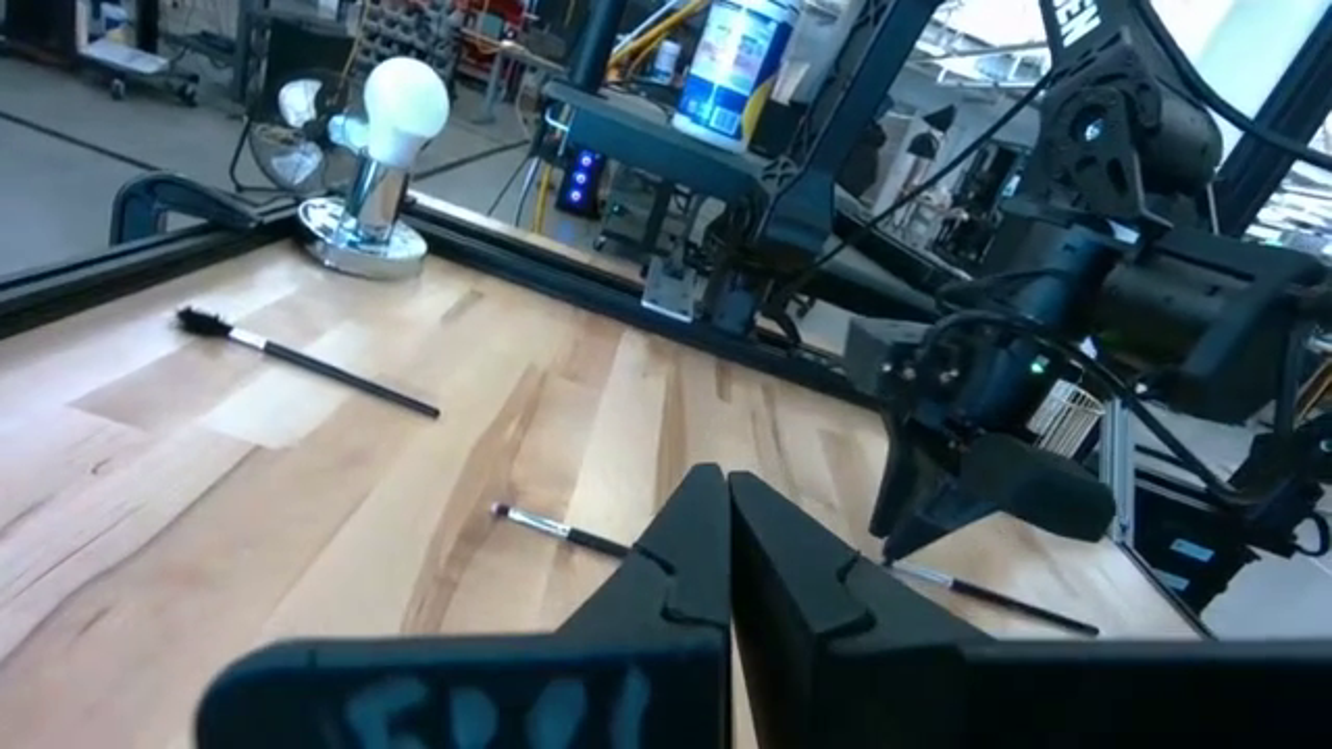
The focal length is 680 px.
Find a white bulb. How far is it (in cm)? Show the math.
Location: (404, 86)
Endpoints: (406, 59), (406, 167)
Span in the image = 167 - 59 = 108 px
Physical span ≈ 7.5 cm
Depth = focal length * physical span / span in the image = 680 * 7.5 / 108 = 47.2 cm
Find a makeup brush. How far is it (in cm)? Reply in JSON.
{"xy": [200, 323], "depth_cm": 36.8}
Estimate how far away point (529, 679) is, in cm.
3.6
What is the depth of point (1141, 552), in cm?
68.1
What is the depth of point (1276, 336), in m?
0.275
